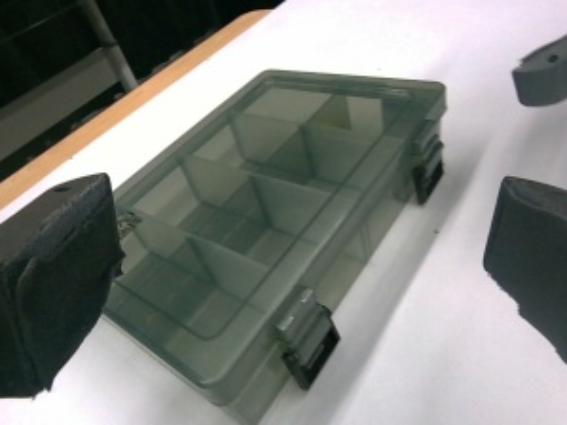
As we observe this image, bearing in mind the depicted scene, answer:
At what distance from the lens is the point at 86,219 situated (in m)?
0.083

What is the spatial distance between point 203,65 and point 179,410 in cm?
39.2

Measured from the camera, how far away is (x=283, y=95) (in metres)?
0.284

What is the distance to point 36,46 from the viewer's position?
1545 millimetres

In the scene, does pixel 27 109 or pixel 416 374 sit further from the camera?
pixel 27 109

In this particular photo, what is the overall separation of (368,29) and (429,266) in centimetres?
31.9

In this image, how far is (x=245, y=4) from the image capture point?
53.89 inches

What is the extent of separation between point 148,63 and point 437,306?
1.977 m

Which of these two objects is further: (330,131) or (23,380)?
(330,131)

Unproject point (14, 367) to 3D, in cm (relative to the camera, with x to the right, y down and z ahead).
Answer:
(-4.3, 2.5, 6.4)

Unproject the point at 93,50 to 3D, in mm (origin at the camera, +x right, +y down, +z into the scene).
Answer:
(-780, -667, 1651)

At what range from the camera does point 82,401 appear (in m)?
0.190

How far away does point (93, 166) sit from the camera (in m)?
0.356

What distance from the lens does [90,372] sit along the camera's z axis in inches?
7.92

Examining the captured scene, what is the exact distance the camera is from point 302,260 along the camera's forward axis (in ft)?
0.529

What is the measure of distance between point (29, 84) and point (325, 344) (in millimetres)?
1847

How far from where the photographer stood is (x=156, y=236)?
213 mm

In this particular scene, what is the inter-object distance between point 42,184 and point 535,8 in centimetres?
47.1

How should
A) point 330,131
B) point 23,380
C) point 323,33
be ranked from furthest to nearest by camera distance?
point 323,33 → point 330,131 → point 23,380

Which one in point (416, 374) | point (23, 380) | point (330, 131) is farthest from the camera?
point (330, 131)

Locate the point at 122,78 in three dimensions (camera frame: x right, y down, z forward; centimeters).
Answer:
(-68.9, -57.1, 172.2)

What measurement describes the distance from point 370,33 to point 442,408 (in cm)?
37.5

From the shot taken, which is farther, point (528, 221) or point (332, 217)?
point (332, 217)
